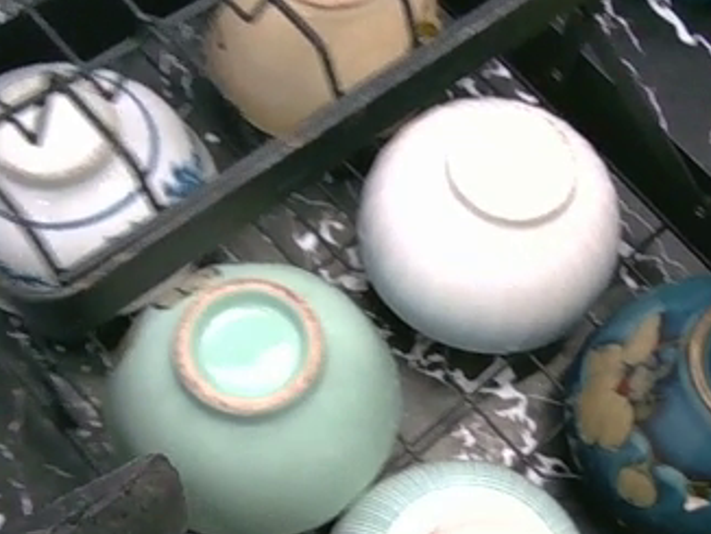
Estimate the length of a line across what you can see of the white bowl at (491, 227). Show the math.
True size ≈ 10.5 cm
Edge pixels: (408, 321), (570, 129)
Size in the image = sqrt((570 - 408)^2 + (321 - 129)^2) = 251 px
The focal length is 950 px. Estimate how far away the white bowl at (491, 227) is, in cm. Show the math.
Distance = focal length * true size / size in the image = 950 * 10.5 / 251 = 39.7 cm
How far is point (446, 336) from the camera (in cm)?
41.1
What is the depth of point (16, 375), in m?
0.406
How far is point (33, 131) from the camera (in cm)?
36.3
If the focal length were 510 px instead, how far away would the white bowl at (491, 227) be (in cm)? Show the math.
Distance = focal length * true size / size in the image = 510 * 10.5 / 251 = 21.3 cm
